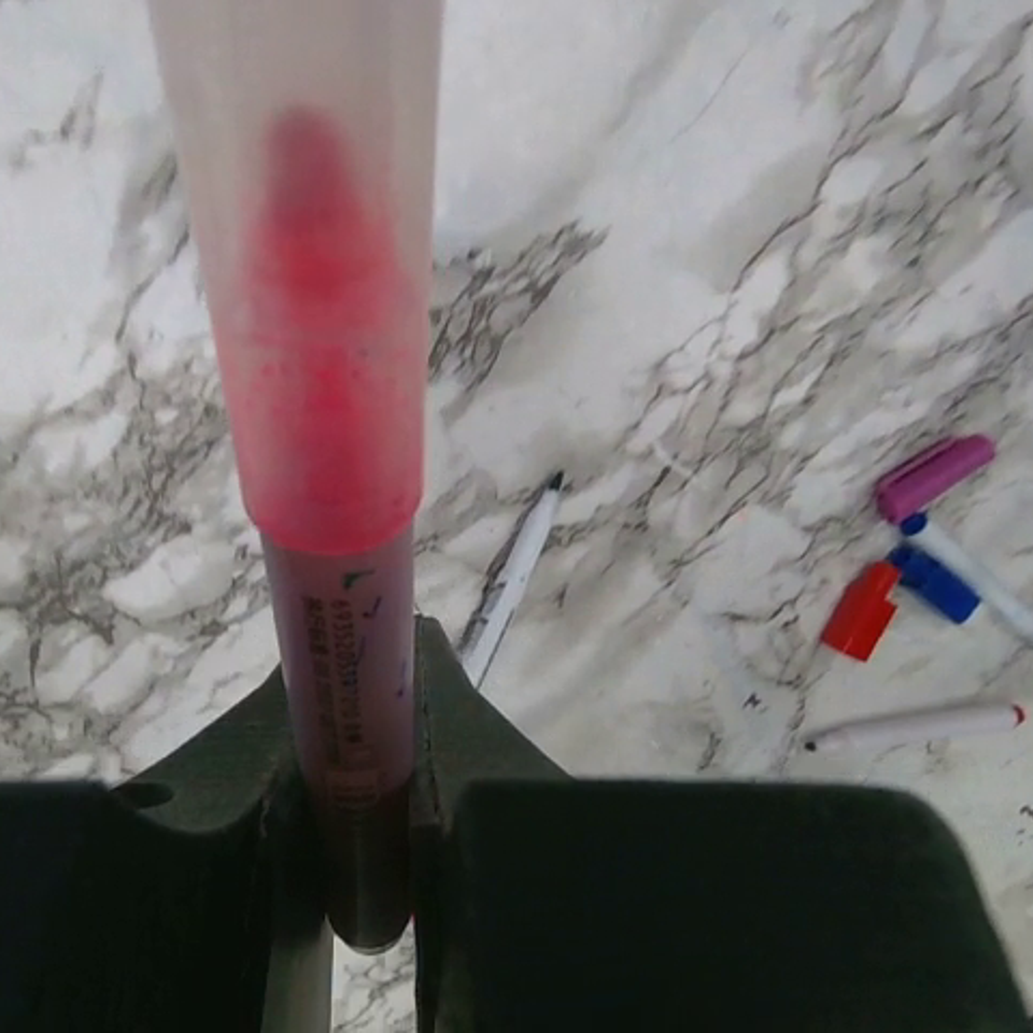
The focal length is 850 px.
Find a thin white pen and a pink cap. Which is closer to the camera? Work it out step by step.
Thin white pen: pixel (973, 719), depth ~ 31.1 cm
Pink cap: pixel (935, 472), depth ~ 27.9 cm
Depths: 27.9 < 31.1
Answer: pink cap
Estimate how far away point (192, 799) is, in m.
0.072
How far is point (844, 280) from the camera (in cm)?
26.8
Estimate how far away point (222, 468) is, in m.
0.252
